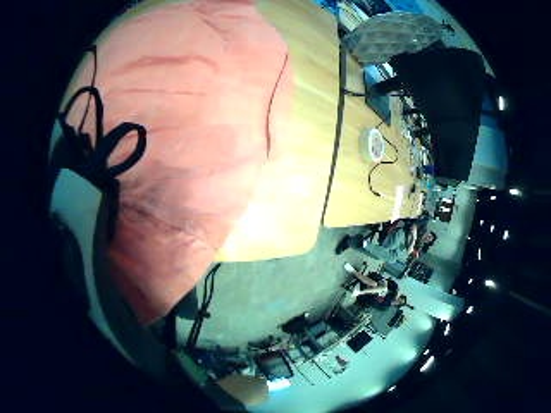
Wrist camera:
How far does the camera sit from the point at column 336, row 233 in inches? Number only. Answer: 63.8
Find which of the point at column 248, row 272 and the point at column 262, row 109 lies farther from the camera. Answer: point at column 248, row 272
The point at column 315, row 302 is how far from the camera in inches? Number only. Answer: 63.5
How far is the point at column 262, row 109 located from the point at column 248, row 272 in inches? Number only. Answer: 53.3
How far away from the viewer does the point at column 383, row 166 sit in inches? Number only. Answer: 18.4
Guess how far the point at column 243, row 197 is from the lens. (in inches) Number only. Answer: 7.1
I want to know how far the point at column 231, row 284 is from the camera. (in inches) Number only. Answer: 41.4
